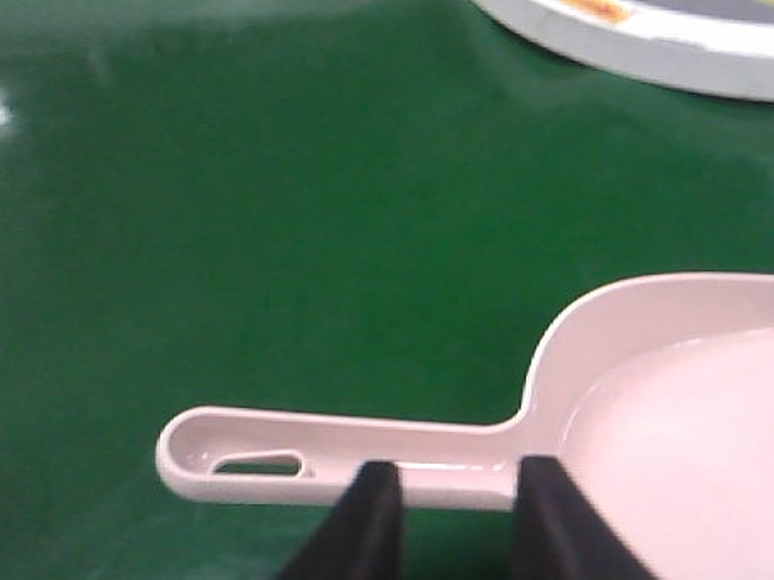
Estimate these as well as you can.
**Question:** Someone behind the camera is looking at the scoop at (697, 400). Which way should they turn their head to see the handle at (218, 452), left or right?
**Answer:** left

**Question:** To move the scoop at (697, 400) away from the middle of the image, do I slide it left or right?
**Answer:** right

